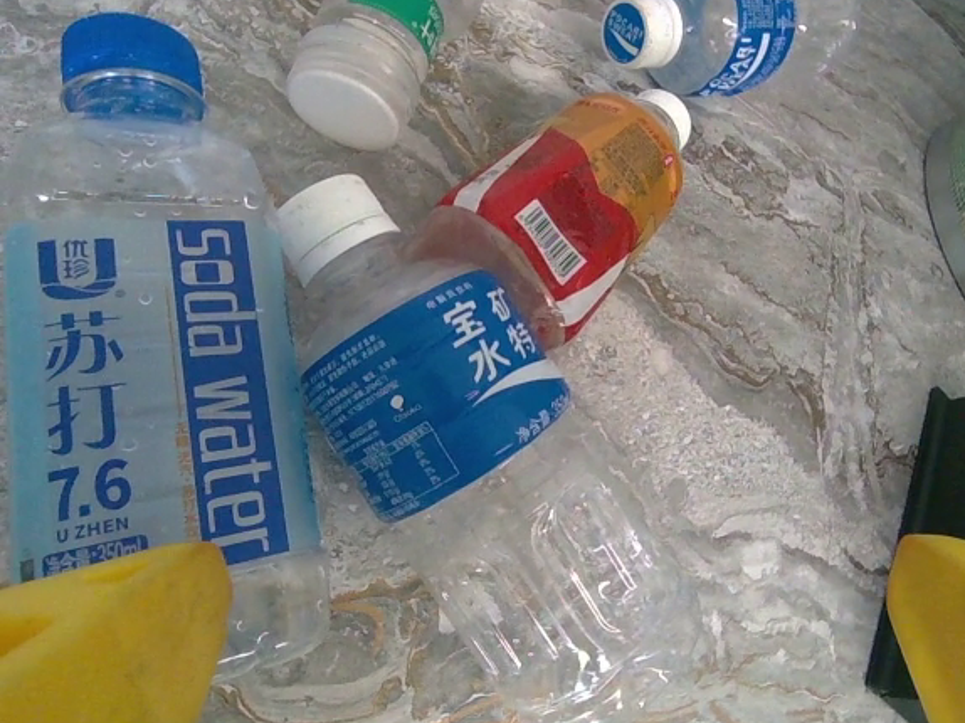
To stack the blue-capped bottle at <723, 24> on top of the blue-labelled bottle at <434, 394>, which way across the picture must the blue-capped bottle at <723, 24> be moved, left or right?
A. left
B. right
A. left
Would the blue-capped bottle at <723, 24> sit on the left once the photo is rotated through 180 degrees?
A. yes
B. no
A. yes
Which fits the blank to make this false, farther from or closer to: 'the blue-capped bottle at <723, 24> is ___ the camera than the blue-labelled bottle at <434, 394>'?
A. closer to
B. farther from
A. closer to
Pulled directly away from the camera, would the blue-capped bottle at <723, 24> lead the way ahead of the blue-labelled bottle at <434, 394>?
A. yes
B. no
A. yes
